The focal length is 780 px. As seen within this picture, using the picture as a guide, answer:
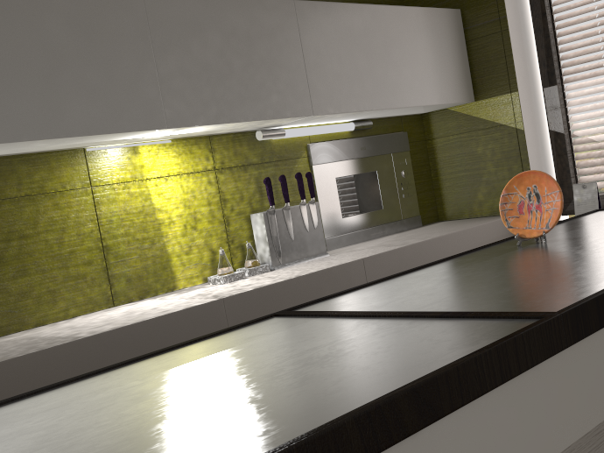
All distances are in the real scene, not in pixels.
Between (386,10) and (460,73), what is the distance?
53 cm

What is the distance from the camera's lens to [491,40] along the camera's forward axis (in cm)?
351

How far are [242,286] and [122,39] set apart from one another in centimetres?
87

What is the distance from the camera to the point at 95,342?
2.11 m

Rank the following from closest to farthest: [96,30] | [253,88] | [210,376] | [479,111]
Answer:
[210,376], [96,30], [253,88], [479,111]

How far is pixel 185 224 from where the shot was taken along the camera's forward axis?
2.88 m

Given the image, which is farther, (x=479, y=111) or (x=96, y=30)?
(x=479, y=111)

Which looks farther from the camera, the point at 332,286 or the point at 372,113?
the point at 372,113

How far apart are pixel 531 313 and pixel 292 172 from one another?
214 centimetres

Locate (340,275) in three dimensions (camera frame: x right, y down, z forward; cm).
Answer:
(14, 17, 275)

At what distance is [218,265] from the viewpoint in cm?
297

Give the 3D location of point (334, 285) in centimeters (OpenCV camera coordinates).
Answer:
(12, 21, 273)

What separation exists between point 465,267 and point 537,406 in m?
0.75

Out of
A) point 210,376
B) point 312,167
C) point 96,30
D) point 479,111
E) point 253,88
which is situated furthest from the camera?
point 479,111

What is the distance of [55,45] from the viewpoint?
7.34 ft

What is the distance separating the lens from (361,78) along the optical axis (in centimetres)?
309

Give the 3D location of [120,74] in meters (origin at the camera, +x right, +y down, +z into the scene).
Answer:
(-0.55, -0.46, 2.37)

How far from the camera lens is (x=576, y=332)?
1169 mm

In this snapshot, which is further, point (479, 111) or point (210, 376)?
point (479, 111)

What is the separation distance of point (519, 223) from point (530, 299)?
0.78 m

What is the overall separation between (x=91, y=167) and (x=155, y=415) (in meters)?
1.78

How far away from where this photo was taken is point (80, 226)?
8.55 ft

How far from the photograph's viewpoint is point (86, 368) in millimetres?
2085
